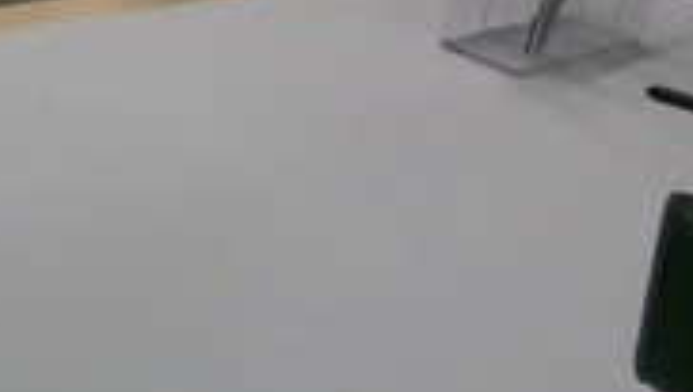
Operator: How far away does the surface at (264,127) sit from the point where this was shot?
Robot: It's 37.6cm away.
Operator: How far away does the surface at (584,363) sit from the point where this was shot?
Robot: It's 26.8cm away.
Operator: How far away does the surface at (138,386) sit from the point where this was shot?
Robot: It's 22.3cm away.
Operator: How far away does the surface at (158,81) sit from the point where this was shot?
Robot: It's 40.3cm away.
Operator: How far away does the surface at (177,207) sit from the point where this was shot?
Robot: It's 30.6cm away.
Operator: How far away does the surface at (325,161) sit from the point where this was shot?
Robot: It's 35.5cm away.
